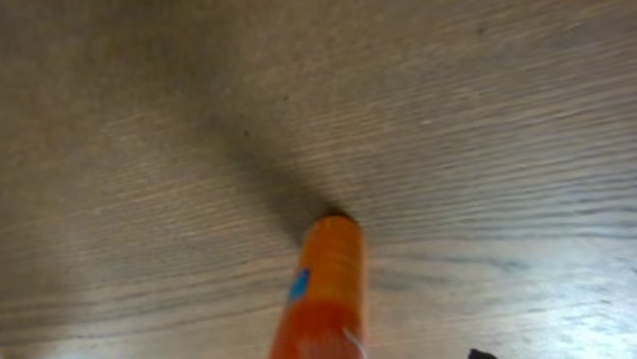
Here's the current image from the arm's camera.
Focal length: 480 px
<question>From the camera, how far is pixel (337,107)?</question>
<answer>20.0 centimetres</answer>
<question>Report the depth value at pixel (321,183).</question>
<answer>20.9 centimetres</answer>
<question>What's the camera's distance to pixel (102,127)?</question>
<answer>21.0 centimetres</answer>
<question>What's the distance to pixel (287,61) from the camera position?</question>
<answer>19.7 centimetres</answer>
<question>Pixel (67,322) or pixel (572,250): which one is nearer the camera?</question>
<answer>Pixel (572,250)</answer>
